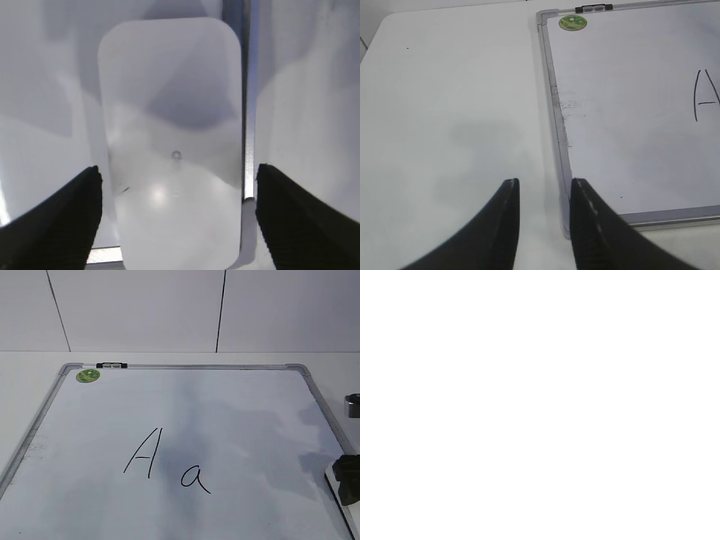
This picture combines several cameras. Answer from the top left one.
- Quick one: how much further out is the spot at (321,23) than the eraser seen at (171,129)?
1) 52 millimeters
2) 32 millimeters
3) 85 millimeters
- 2
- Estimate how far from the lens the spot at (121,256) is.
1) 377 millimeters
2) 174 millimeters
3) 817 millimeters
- 2
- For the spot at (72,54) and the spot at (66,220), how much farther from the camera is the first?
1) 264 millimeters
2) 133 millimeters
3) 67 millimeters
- 3
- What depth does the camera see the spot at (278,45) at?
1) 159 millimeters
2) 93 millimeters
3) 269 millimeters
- 1
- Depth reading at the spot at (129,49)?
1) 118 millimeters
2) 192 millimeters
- 1
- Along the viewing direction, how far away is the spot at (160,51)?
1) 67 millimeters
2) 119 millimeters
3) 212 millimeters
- 2
